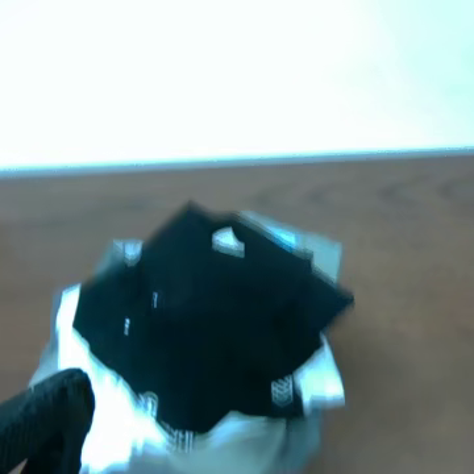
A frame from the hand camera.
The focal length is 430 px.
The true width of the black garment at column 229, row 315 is 18.2 cm.
